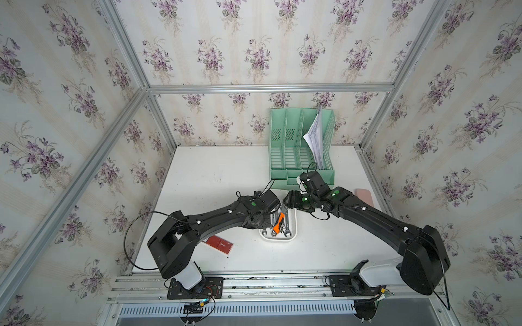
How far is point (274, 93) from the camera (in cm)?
103.4
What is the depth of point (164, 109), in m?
1.070
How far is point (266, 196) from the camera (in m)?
0.678
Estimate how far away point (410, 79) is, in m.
0.907
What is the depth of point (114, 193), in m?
0.783
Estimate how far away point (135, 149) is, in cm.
91.0
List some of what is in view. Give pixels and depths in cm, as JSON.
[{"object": "aluminium frame horizontal bar", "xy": [183, 86], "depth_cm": 97.4}, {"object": "white paper sheets", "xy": [313, 135], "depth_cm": 90.9}]
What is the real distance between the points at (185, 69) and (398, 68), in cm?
98.2
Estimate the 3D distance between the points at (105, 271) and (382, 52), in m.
1.418
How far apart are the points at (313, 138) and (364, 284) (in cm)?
58.5
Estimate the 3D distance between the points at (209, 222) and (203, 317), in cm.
44.0
